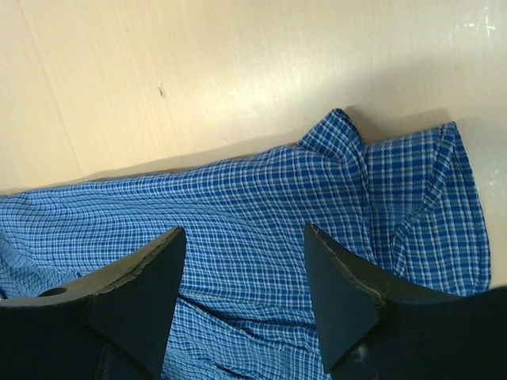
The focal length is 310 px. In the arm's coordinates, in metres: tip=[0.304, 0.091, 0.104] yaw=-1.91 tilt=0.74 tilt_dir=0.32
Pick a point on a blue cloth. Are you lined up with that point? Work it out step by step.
Blue cloth: pixel (397, 199)
Where the gripper would land if it went straight down: (286, 201)
Error right in the picture ≈ 0.061 m
Error up in the picture ≈ 0.005 m
Picture right, in the arm's axes = (cos(yaw), sin(yaw)) = (cos(-1.91), sin(-1.91)) = (-0.333, -0.943)
Picture up, in the arm's axes = (-sin(yaw), cos(yaw)) = (0.943, -0.333)
Move = error right × picture right + error up × picture up = 0.061 × (-0.333, -0.943) + 0.005 × (0.943, -0.333) = (-0.016, -0.059) m
New position = tip + move = (0.304, 0.091) + (-0.016, -0.059) = (0.288, 0.032) m
Length of the move = √((-0.016)² + (-0.059)²) = 0.061 m
Lined up (within 0.02 m)? 0.061 ≥ 0.02, so no
